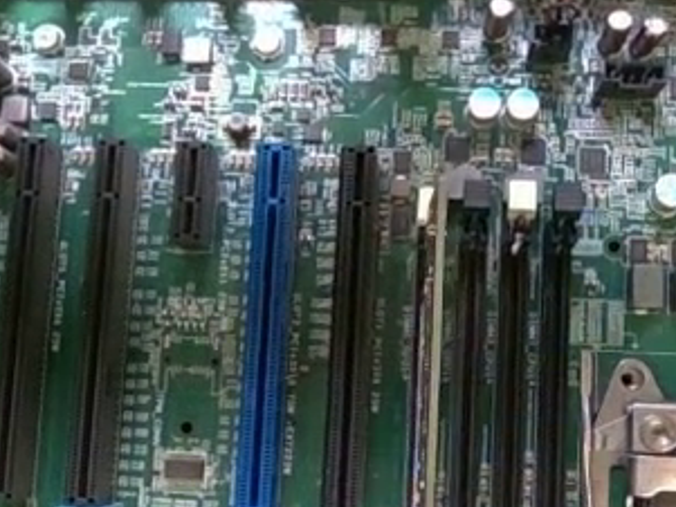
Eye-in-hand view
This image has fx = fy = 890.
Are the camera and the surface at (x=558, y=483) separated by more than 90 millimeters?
yes
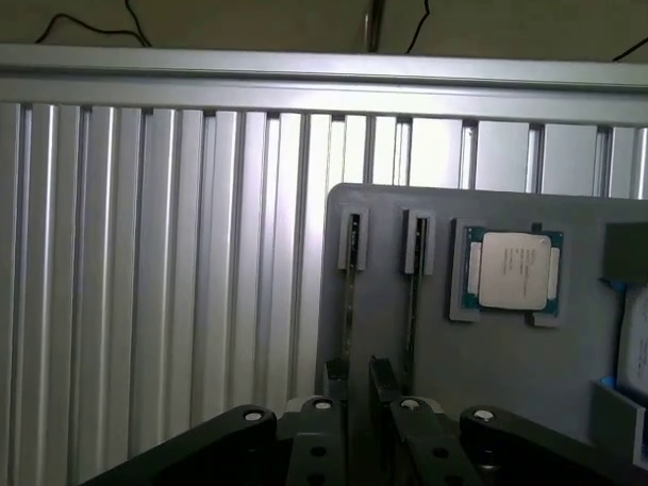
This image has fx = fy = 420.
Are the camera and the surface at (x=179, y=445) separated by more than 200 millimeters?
no
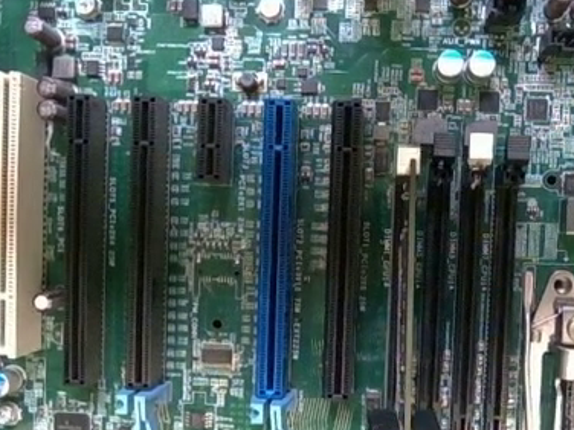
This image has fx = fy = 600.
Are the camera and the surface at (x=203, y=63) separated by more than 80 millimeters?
yes
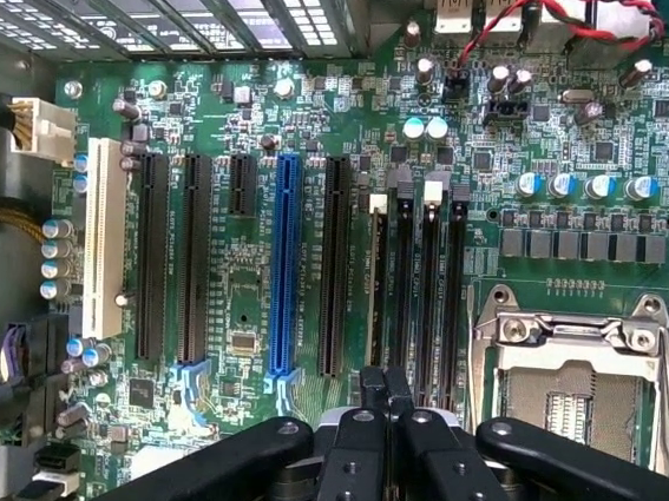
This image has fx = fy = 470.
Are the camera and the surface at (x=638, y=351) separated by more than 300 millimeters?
no
